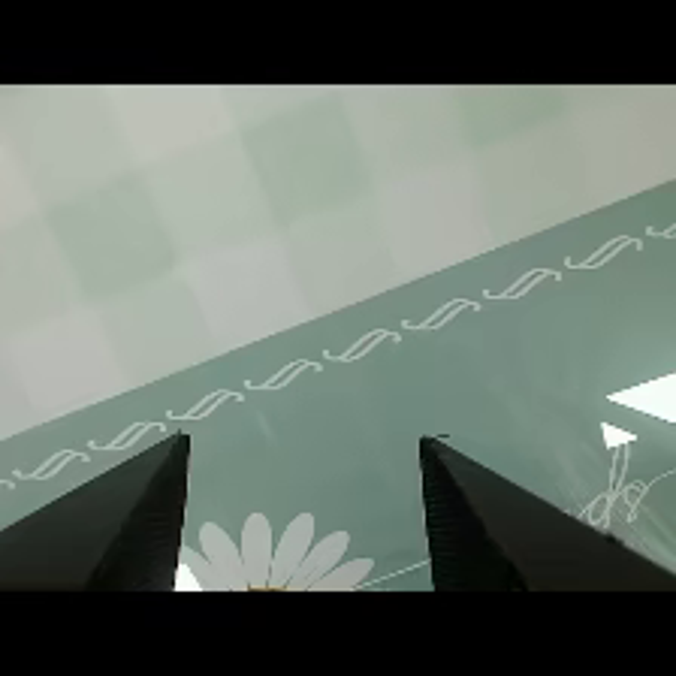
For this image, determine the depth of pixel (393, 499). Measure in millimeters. 324mm
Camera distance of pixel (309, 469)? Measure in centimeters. 31.5cm
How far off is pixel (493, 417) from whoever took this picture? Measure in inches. 12.4in
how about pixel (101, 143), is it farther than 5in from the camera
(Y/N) Y
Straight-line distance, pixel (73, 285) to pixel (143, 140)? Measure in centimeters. 6.2cm
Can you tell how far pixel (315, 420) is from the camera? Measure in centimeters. 30.8cm
